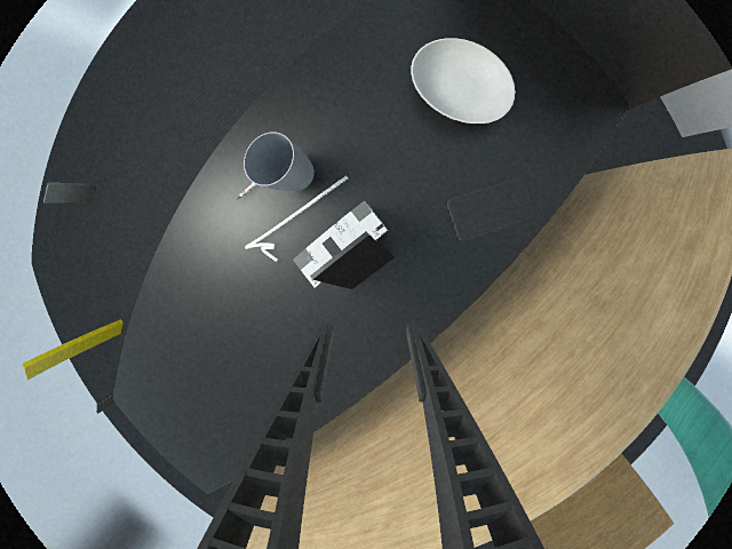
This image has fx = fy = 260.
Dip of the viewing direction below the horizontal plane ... 78 degrees
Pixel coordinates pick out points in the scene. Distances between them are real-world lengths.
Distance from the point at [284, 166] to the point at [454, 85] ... 336 millimetres
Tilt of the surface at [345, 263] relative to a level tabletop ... 67 degrees
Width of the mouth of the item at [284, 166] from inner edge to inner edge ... 73 millimetres
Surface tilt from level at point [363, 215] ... 0 degrees
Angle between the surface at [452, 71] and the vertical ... 87 degrees
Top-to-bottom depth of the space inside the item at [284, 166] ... 112 millimetres
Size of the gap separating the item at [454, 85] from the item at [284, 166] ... 204 millimetres
